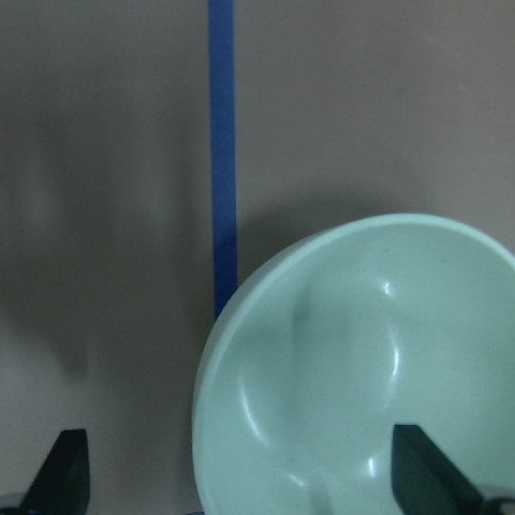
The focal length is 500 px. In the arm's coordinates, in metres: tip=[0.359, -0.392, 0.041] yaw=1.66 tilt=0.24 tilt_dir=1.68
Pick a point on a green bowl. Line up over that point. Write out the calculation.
Green bowl: at (392, 319)
Going straight down, the gripper lands at: (219, 412)
Error right in the image ≈ 0.076 m
Error up in the image ≈ 0.026 m
Image right, in the arm's axes = (cos(yaw), sin(yaw)) = (cos(1.66), sin(1.66)) = (-0.089, 0.996)
Image up, in the arm's axes = (-sin(yaw), cos(yaw)) = (-0.996, -0.089)
Move = error right * image right + error up * image up = 0.076 * (-0.089, 0.996) + 0.026 * (-0.996, -0.089) = (-0.033, 0.073) m
Target = tip + move = (0.359, -0.392) + (-0.033, 0.073) = (0.326, -0.319) m
Distance to move = sqrt((-0.033)^2 + 0.073^2) = 0.080 m
Already lined up (within 0.02 m)? 0.080 >= 0.02, so no
